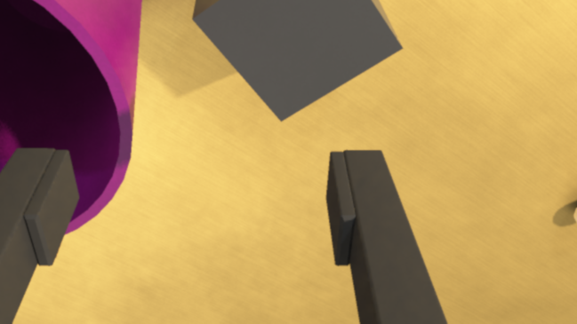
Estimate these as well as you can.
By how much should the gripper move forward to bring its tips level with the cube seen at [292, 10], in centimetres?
9.7 centimetres
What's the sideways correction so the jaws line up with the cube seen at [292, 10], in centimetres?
2.1 centimetres to the right
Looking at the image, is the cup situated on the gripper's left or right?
left
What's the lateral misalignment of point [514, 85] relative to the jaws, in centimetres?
12.9 centimetres to the right
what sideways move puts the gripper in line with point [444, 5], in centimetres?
8.9 centimetres to the right
